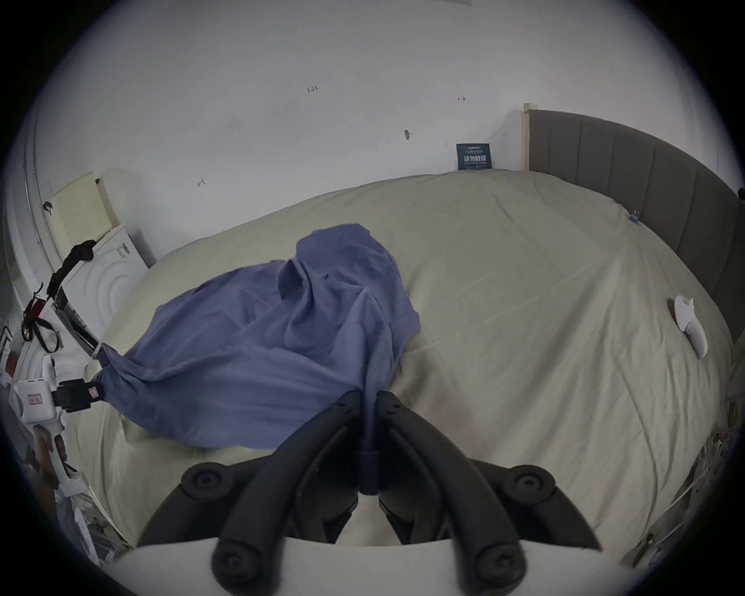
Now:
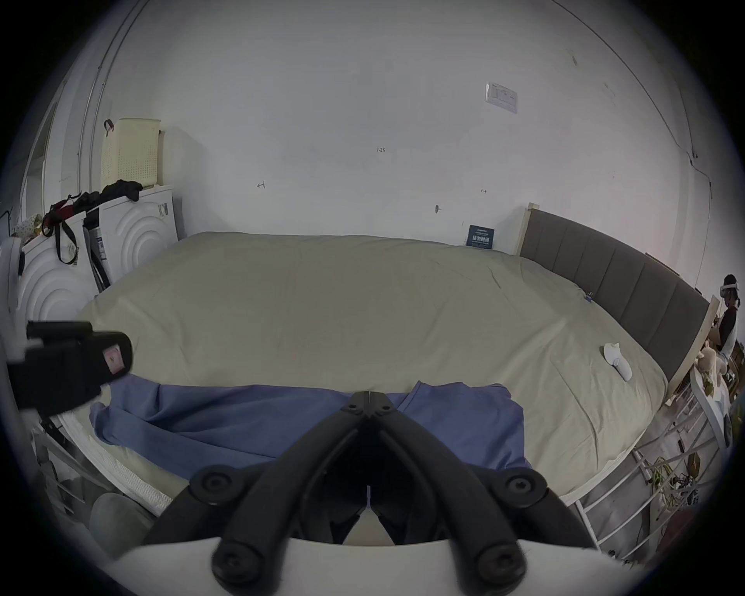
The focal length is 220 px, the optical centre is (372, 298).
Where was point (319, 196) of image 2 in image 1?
[262, 168]
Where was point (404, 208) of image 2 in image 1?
[365, 145]
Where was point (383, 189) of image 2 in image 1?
[332, 132]
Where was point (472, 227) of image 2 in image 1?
[459, 146]
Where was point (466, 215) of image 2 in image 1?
[448, 134]
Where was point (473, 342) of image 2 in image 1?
[467, 356]
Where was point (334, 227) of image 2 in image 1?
[291, 195]
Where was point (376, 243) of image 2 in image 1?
[336, 199]
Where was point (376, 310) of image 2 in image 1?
hidden
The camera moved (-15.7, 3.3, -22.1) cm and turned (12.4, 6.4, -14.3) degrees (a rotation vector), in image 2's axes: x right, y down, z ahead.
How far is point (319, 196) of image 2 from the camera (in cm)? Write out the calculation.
In image 1: (262, 168)
Lens distortion: too large to triangulate
Estimated depth ≈ 106.4 cm
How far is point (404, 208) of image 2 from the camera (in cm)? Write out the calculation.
In image 1: (365, 145)
Lens distortion: too large to triangulate
Estimated depth ≈ 111.3 cm
